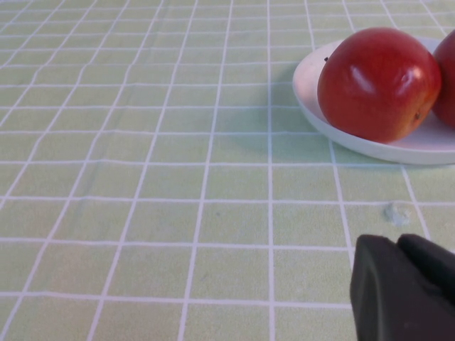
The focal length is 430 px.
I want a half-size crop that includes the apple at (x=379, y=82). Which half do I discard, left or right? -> left
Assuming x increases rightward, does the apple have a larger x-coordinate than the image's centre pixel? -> yes
